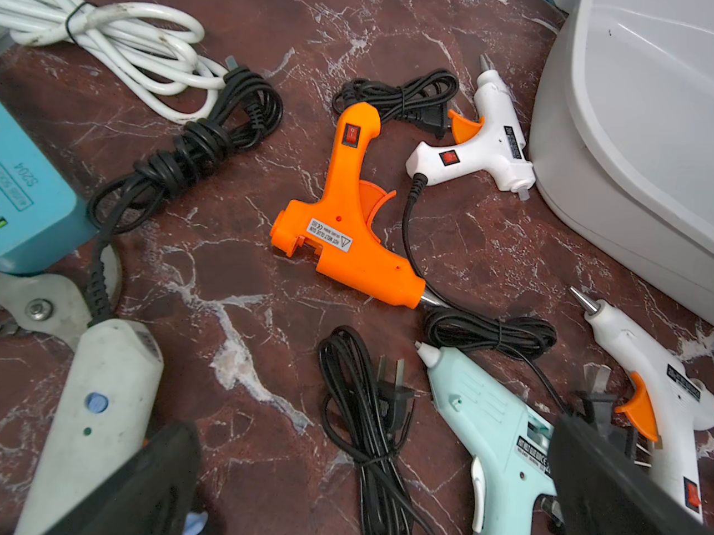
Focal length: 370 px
1. Which is closer to the end-of-arm tool, the white glue gun at (491, 143) or the hot melt glue gun at (502, 432)?
(A) the hot melt glue gun
(B) the white glue gun
(A)
